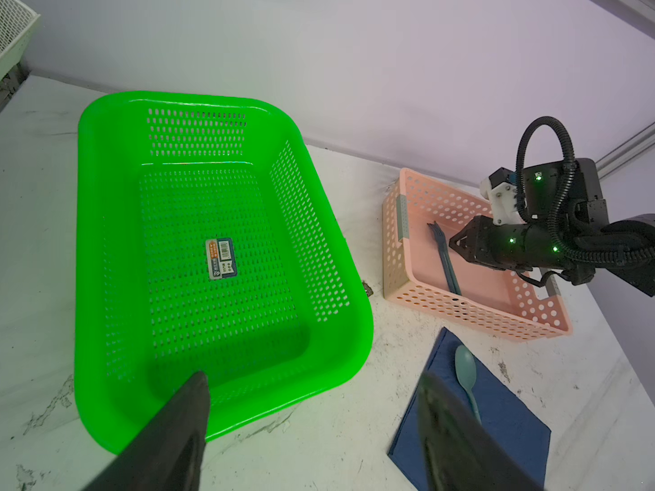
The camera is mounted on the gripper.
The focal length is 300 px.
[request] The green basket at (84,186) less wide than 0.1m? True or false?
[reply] false
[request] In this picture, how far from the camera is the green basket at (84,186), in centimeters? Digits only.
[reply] 29.5
